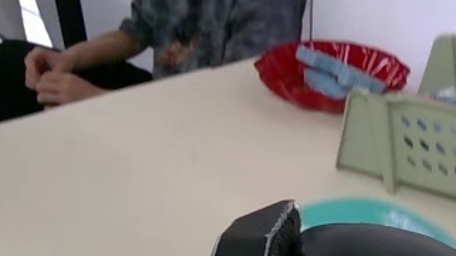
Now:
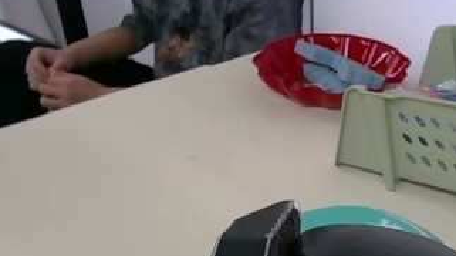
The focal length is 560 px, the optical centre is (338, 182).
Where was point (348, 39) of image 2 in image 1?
[349, 46]
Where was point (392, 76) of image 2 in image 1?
[393, 83]
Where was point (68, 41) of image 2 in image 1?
[66, 44]
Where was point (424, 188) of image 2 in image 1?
[423, 192]
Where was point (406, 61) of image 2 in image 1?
[406, 70]
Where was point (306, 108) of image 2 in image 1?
[306, 112]
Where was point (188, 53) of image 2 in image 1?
[186, 58]
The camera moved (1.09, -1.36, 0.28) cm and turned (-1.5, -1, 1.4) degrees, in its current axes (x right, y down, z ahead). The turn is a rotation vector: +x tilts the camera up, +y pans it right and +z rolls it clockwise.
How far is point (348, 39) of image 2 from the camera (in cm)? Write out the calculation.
Match in image 1: (349, 46)
Lens distortion: small
Without the rotation = (349, 46) rotated by (1.5, 1, -1.4) degrees = (355, 30)
Shift in y = 30 - 39 = -9 px, too small to triangulate
Depth by eye ≈ 89.0 cm
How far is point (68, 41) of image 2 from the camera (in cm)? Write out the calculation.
Match in image 1: (66, 44)
Lens distortion: small
Without the rotation = (66, 44) rotated by (1.5, 1, -1.4) degrees = (73, 36)
Shift in x = 73 - 68 = 5 px, too small to triangulate
Depth by eye ≈ 142.5 cm
